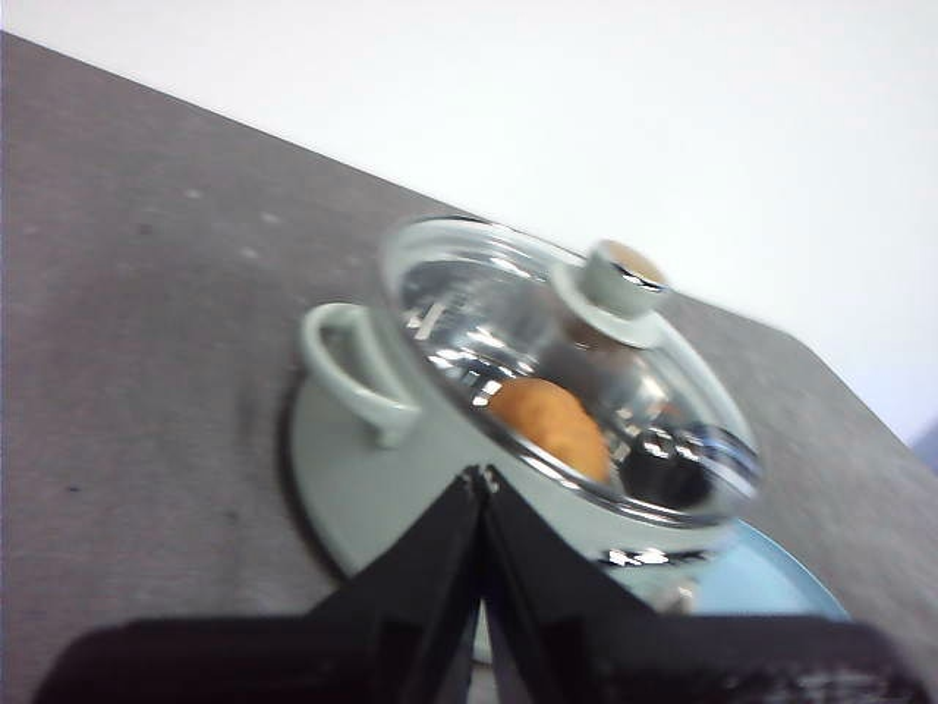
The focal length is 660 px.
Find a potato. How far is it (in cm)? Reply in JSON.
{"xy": [551, 427], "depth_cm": 35.2}
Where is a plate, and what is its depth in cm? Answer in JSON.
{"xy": [777, 580], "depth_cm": 52.4}
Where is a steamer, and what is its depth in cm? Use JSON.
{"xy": [380, 484], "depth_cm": 29.6}
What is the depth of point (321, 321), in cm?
29.5
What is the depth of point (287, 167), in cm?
70.1
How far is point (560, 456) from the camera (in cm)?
34.3
